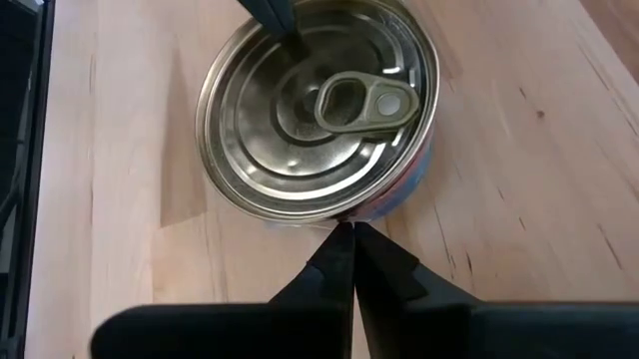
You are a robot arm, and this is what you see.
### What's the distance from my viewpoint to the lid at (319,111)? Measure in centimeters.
10.5 cm

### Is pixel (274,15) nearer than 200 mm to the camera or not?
yep

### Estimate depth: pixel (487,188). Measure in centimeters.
12.0 cm

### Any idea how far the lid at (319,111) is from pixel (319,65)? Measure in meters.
0.021 m

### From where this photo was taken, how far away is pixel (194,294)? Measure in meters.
0.153 m

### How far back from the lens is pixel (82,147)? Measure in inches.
8.4 in

